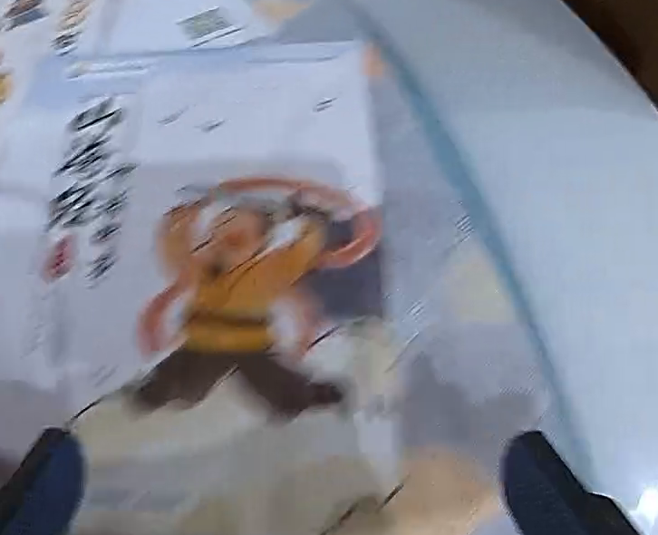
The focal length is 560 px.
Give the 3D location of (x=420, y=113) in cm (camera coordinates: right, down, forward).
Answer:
(4.3, -7.0, 24.7)

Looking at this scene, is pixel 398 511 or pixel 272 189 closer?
pixel 398 511

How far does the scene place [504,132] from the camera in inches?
9.58

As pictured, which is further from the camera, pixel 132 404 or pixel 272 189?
pixel 272 189

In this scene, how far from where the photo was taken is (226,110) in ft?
0.817

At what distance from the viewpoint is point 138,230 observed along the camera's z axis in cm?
21.2

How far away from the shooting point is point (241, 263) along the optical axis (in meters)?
0.202

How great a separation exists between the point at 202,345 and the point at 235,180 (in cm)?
7.3

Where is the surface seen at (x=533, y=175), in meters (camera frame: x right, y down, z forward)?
(0.089, -0.040, 0.229)

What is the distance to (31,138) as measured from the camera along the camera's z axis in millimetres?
243

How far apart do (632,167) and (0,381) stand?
0.285 meters

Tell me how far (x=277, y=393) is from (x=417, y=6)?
241 millimetres

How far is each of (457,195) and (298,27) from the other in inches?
5.42

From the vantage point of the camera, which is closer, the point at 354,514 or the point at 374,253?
the point at 354,514

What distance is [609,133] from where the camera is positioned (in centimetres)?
24.5

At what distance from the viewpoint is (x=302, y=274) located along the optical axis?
0.198m

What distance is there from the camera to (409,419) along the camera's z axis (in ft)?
0.563

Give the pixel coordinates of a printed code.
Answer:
(208, 24)
